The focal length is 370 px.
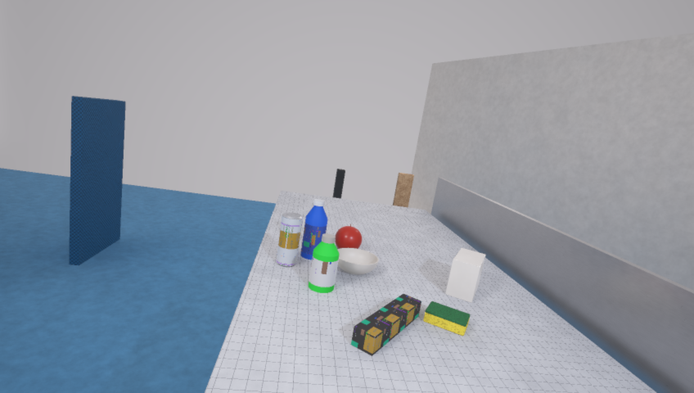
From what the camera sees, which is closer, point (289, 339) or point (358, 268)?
point (289, 339)

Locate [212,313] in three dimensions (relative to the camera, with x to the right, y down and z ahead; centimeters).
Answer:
(-85.7, 74.2, 236.9)

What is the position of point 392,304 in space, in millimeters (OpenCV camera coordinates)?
(93, 220, 760)

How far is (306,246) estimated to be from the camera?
1.028 m

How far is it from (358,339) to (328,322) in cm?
9.4

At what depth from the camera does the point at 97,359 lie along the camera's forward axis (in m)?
1.810

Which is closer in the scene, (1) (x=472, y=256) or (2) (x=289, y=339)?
(2) (x=289, y=339)

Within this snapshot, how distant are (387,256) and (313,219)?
0.956 feet

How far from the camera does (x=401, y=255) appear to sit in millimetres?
1194

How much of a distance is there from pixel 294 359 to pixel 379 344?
152mm

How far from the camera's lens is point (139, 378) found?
1.734 meters

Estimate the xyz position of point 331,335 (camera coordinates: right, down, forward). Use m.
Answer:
(-0.028, 0.255, 0.683)

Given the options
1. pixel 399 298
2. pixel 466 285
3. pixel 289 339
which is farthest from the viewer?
pixel 466 285

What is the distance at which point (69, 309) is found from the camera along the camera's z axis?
7.109 feet

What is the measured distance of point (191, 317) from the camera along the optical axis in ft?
7.504

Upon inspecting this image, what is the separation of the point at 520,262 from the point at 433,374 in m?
0.699

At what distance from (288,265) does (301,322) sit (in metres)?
0.257

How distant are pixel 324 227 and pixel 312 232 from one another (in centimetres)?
3.7

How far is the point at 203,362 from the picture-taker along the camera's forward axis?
1.910 m

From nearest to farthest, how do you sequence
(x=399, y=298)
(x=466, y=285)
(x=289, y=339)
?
(x=289, y=339), (x=399, y=298), (x=466, y=285)

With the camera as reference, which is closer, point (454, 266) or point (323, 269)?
point (323, 269)

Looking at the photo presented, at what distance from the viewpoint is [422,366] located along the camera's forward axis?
0.634m

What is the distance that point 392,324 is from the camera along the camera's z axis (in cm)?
68.4
